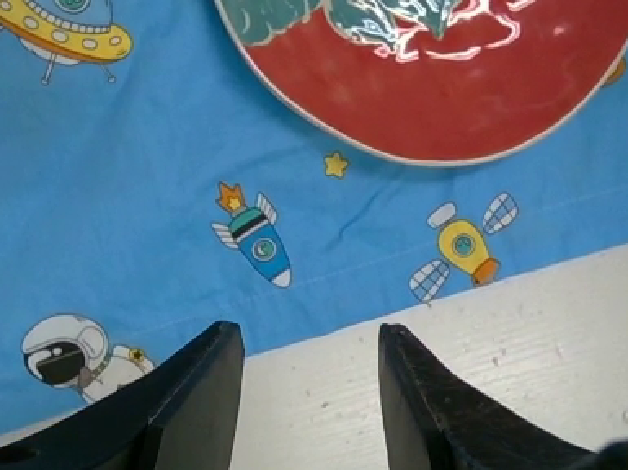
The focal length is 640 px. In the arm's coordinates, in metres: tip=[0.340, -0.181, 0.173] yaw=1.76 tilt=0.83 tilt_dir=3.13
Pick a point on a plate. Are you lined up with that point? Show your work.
Plate: at (436, 12)
Where the gripper would land, going straight down: (247, 275)
Error right in the image ≈ 0.089 m
Error up in the image ≈ 0.123 m
Image right, in the arm's axes = (cos(yaw), sin(yaw)) = (cos(1.76), sin(1.76)) = (-0.188, 0.982)
Image up, in the arm's axes = (-sin(yaw), cos(yaw)) = (-0.982, -0.188)
Move = error right · image right + error up · image up = 0.089 · (-0.188, 0.982) + 0.123 · (-0.982, -0.188) = (-0.138, 0.064) m
Target = tip + move = (0.340, -0.181) + (-0.138, 0.064) = (0.202, -0.117) m
Distance to move = √((-0.138)² + 0.064²) = 0.152 m
Lined up (within 0.02 m)? 0.152 ≥ 0.02, so no
